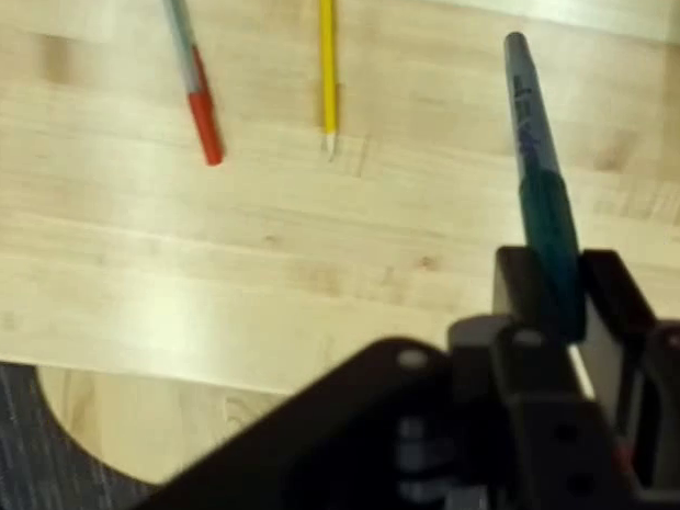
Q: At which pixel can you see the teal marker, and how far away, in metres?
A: 540,163, 0.187 m
